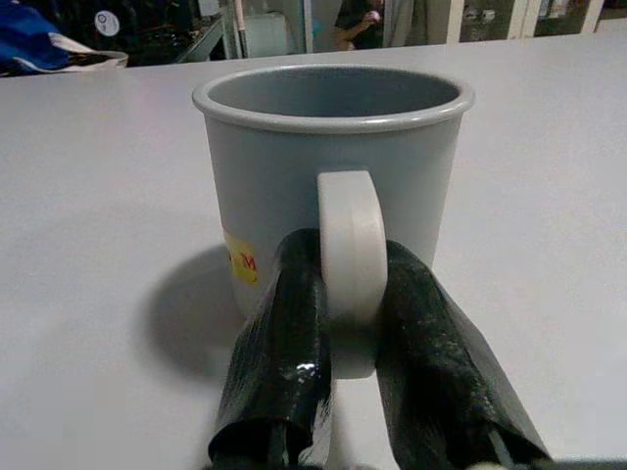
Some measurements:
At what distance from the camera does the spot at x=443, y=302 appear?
67 millimeters
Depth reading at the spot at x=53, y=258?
200 millimeters
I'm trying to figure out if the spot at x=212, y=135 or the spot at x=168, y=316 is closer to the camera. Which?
the spot at x=212, y=135
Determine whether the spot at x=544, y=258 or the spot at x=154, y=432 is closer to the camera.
the spot at x=154, y=432
